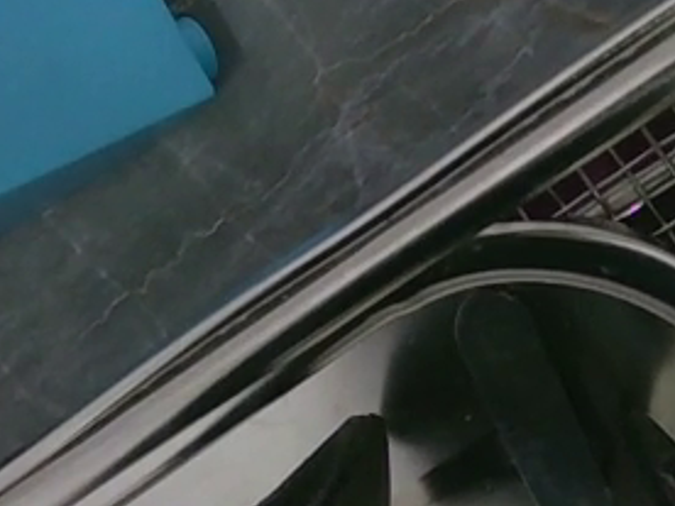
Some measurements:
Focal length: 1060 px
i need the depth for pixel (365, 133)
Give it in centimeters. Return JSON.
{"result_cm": 15.6}

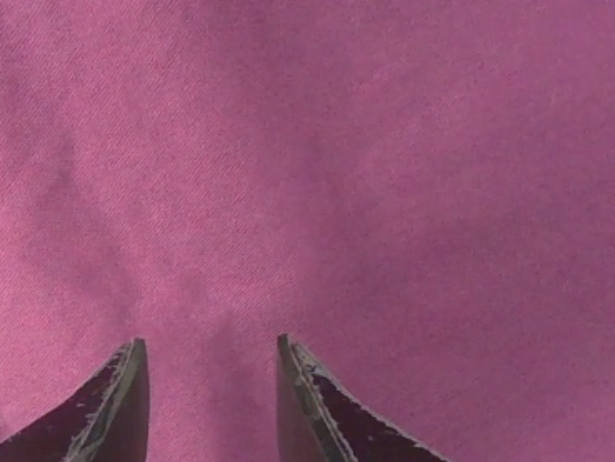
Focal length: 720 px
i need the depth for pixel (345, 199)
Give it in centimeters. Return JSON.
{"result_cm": 17.9}

